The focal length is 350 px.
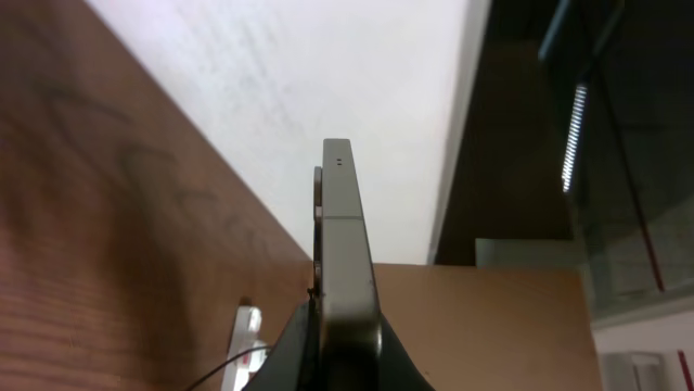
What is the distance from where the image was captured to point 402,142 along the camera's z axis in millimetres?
507

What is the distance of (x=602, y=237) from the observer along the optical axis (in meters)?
3.117

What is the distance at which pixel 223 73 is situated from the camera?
410mm

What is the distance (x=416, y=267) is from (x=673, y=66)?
2.528 meters

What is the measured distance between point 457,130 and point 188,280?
0.432 metres

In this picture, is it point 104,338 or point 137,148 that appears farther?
point 137,148

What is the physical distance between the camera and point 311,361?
0.224 feet

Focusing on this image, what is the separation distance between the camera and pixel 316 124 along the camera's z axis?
1.593 ft

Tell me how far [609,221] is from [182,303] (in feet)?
11.880

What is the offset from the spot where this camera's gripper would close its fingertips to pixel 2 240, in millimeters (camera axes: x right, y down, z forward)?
(-266, 1, 173)

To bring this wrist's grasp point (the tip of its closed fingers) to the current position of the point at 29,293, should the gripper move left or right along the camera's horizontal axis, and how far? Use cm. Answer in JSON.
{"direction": "left", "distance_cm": 26.3}

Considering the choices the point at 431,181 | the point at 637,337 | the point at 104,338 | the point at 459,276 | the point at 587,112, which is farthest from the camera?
the point at 587,112

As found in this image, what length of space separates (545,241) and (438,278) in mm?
336

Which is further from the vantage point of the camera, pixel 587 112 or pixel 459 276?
pixel 587 112

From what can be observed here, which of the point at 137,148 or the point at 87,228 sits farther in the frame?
the point at 137,148

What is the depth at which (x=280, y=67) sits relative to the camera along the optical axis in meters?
0.396

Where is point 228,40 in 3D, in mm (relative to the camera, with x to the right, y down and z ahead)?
(-127, -162, 367)

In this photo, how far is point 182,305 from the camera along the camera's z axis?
0.488 m

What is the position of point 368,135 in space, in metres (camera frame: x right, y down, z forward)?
(0.026, -0.085, 0.498)

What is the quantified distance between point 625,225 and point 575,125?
0.943 m

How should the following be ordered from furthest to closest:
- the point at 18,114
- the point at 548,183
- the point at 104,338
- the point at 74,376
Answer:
1. the point at 548,183
2. the point at 104,338
3. the point at 74,376
4. the point at 18,114

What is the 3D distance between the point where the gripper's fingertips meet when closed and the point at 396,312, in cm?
98.2

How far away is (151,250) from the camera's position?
42.5 centimetres

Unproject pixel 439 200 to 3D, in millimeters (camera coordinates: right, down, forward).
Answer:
(172, 9, 673)

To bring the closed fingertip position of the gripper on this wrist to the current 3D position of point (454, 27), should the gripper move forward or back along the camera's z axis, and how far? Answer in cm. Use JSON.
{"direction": "forward", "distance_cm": 23.8}

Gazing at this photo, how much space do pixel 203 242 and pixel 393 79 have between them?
36.5 cm

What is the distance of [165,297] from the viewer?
45.2 centimetres
